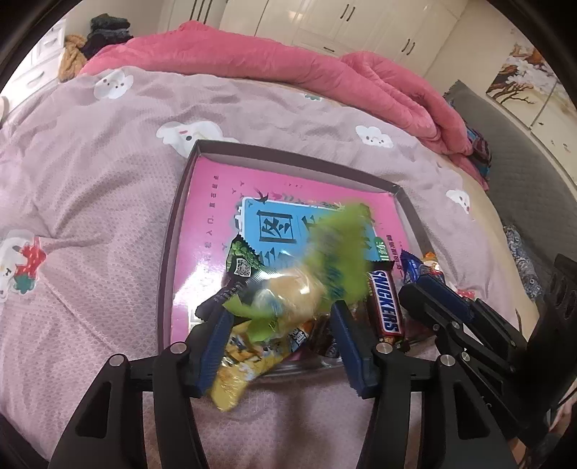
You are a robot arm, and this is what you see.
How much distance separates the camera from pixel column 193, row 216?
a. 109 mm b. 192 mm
b. 192 mm
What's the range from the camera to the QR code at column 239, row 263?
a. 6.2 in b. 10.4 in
a. 6.2 in
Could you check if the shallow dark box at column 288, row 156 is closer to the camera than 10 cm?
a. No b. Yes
a. No
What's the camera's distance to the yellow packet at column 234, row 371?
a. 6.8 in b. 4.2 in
b. 4.2 in
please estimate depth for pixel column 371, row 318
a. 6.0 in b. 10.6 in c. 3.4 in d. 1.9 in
a. 6.0 in
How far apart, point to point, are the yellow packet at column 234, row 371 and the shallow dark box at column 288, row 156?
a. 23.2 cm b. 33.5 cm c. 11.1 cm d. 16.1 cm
a. 23.2 cm
